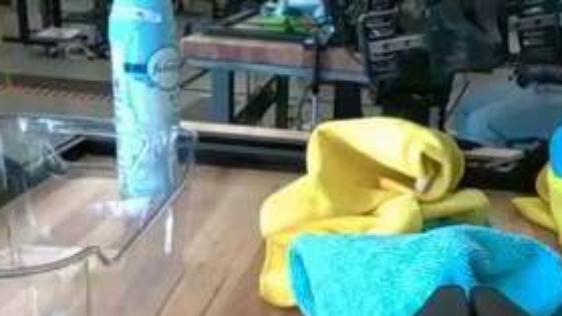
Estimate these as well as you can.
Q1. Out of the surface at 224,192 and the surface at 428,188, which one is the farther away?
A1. the surface at 224,192

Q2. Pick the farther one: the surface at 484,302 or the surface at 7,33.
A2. the surface at 7,33

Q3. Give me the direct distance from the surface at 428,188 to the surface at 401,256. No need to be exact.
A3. 21 centimeters

